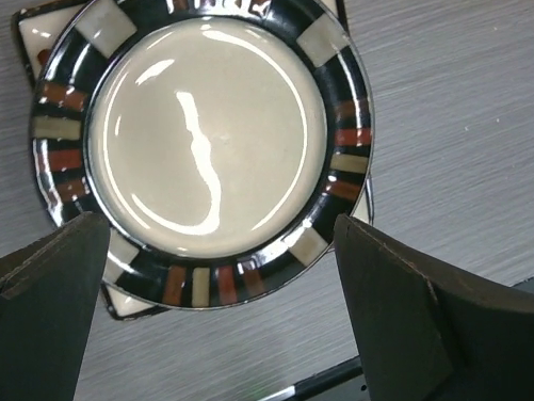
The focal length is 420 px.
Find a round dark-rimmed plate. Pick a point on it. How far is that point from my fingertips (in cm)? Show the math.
Where the fingertips would meet: at (219, 221), depth ≈ 14.9 cm
Round dark-rimmed plate: at (208, 58), depth ≈ 26.7 cm
Forward = object depth - fingertip depth = 26.7 - 14.9 = 11.8 cm
Right of the fingertips ≈ -1.0 cm
Down from the fingertips ≈ -8.9 cm
Straight-line distance = √(forward² + right² + down²) = √(11.8² + (-1.0)² + (-8.9)²) = 14.8 cm
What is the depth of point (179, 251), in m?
0.282
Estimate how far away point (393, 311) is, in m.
0.097
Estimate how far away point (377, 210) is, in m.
0.350
